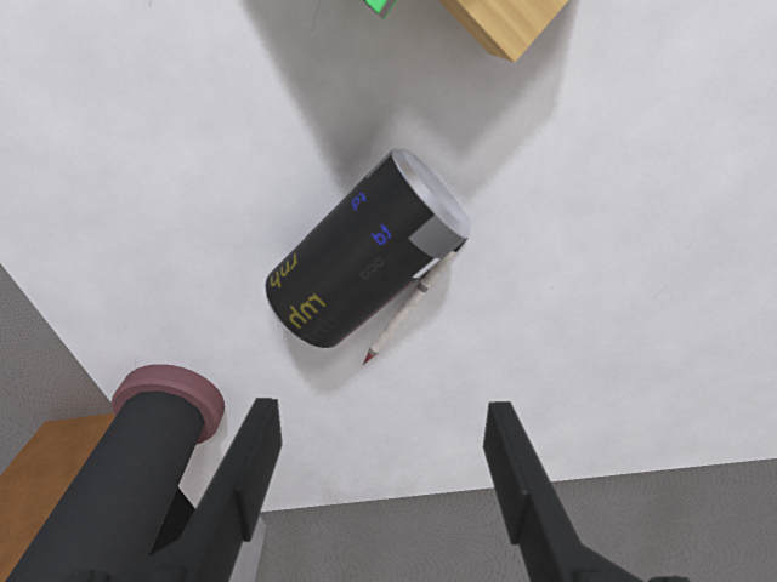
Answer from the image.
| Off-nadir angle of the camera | 34° |
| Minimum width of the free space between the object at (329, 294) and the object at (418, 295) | 1.9 cm |
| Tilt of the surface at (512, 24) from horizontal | 0° |
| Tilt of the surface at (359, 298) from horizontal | 13° |
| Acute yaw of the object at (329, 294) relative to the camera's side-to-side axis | 45° |
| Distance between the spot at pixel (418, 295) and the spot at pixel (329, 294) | 9.0 cm |
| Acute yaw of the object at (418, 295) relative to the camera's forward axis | 32° |
